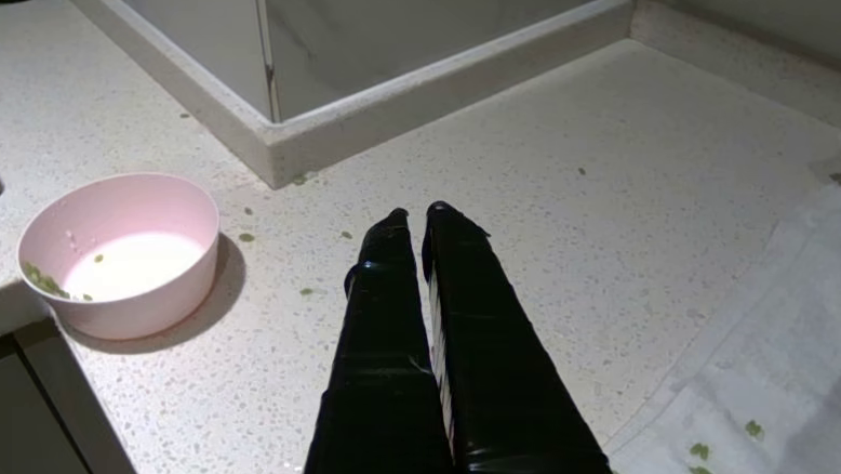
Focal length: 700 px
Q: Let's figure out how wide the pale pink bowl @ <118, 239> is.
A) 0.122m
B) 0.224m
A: A
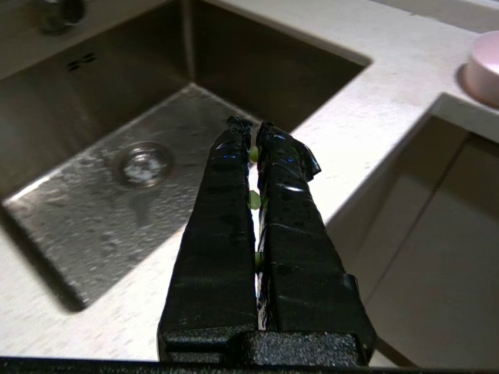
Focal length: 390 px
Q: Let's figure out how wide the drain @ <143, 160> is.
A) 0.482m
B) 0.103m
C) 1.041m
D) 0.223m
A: B
